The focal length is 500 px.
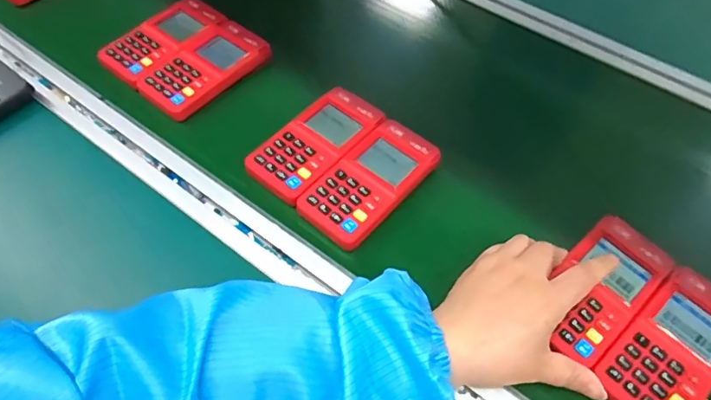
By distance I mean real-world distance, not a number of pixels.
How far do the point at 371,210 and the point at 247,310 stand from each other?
15.7 cm

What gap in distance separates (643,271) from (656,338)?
0.059 metres

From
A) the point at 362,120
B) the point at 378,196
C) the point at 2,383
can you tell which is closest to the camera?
the point at 2,383

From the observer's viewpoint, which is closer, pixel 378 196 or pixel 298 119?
pixel 378 196

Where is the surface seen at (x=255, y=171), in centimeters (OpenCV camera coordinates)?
(-9.5, -2.7, 48.7)

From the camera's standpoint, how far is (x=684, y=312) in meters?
0.392

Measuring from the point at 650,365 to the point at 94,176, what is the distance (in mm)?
835

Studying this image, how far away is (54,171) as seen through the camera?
78.3 centimetres

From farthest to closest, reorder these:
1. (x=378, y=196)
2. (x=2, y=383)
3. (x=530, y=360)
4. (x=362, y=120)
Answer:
(x=362, y=120), (x=378, y=196), (x=530, y=360), (x=2, y=383)

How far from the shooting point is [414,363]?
31.3cm

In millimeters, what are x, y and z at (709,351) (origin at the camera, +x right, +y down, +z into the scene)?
(274, 117, 375)

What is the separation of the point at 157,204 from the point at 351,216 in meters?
0.556

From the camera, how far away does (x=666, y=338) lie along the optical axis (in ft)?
1.243

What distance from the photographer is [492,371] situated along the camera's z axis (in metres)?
0.340

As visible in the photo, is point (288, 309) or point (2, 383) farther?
point (288, 309)

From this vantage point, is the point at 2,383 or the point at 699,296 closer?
the point at 2,383

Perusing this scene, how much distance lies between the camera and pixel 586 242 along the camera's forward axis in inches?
16.71

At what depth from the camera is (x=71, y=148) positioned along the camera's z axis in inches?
31.50

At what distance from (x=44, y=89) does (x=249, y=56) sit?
0.233 metres

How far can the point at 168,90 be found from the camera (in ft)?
1.802

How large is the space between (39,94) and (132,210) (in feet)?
1.209

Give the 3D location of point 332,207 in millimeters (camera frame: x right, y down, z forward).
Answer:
(-20, 7, 453)

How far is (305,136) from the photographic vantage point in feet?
1.645
